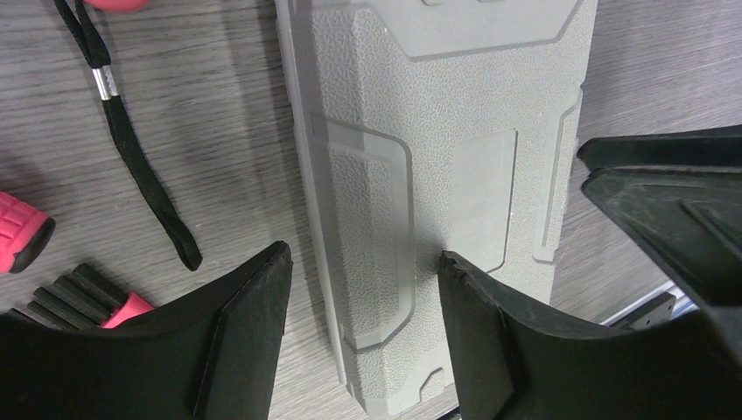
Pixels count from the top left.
Suppose you trimmed away the left half of the picture. Would most of the black lanyard remain?
Answer:
No
To set a sponge in the opposite half of the image from the black lanyard, should the robot put it in the right or left half?
Answer:
Right
